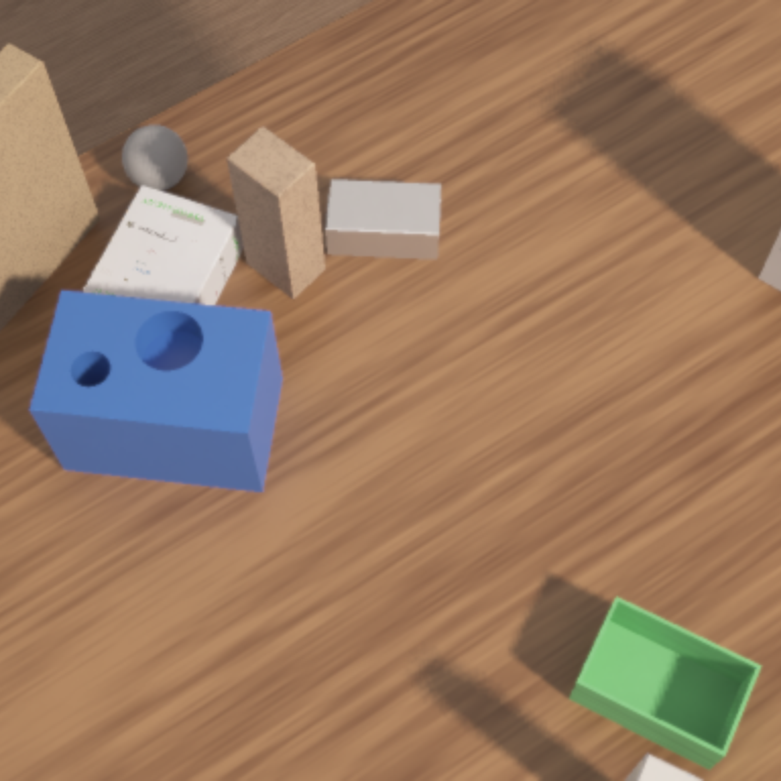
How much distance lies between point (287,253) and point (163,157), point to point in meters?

0.10

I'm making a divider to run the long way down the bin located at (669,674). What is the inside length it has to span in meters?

0.06

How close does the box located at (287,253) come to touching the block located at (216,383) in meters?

0.04

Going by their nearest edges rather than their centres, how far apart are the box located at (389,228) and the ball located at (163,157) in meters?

0.08

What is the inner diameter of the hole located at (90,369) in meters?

0.02

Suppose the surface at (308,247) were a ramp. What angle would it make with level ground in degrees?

90

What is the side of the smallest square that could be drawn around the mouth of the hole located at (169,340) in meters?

0.03

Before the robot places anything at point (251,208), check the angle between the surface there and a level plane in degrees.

90

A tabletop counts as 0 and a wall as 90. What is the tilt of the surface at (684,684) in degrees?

0

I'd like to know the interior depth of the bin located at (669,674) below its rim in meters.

0.03

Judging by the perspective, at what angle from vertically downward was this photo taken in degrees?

26

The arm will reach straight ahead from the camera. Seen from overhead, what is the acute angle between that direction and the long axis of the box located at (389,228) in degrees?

86

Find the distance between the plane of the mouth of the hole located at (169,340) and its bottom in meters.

0.02

